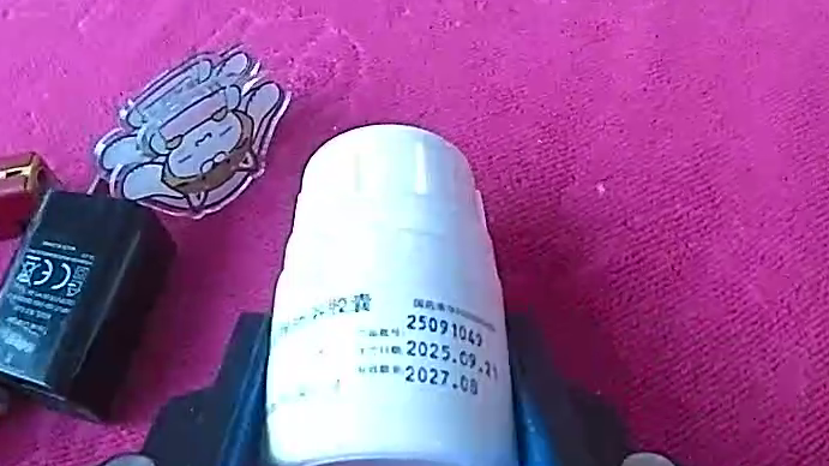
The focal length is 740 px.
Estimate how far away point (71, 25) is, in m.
0.219
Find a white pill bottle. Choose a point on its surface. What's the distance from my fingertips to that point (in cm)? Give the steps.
Where the fingertips would meet: pixel (393, 343), depth ≈ 12.9 cm
White pill bottle: pixel (390, 392), depth ≈ 8.9 cm
Ahead = object depth - fingertip depth = 8.9 - 12.9 = -4.0 cm
Right of the fingertips ≈ -0.1 cm
Down from the fingertips ≈ -0.5 cm
Total distance = √(ahead² + right² + down²) = √((-4.0)² + (-0.1)² + (-0.5)²) = 4.0 cm
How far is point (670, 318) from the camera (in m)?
0.129
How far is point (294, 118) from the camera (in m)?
0.177
